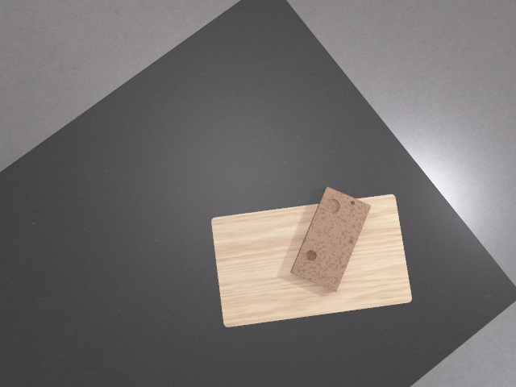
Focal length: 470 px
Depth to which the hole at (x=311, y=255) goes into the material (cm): 1.0
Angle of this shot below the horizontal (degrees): 84
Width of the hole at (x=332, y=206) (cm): 2.9
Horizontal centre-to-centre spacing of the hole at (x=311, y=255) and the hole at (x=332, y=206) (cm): 10.7
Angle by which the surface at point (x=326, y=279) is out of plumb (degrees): 90
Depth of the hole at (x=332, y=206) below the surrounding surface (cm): 0.5
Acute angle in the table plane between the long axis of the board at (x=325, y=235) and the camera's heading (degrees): 19
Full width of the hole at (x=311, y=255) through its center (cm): 2.1
